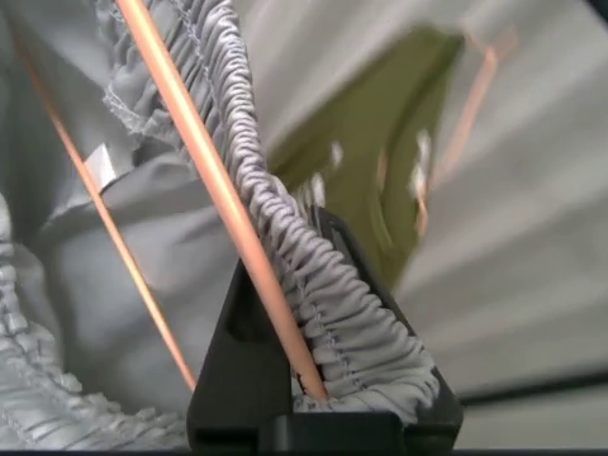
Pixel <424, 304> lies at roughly 1148 mm from the camera.
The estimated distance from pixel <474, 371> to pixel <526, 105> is 673 mm.
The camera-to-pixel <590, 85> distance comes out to 810 mm.
